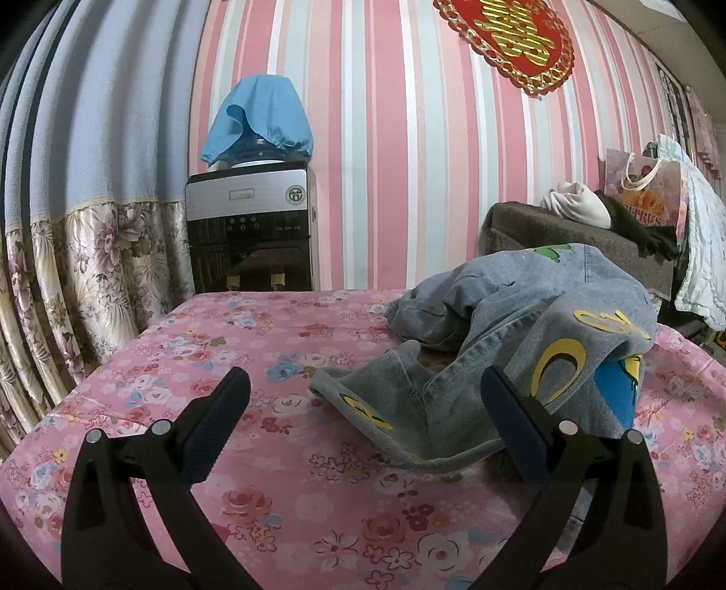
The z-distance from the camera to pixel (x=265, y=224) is 674 mm.
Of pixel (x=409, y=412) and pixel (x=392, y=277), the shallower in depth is pixel (x=409, y=412).
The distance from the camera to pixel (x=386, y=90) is 849 mm.
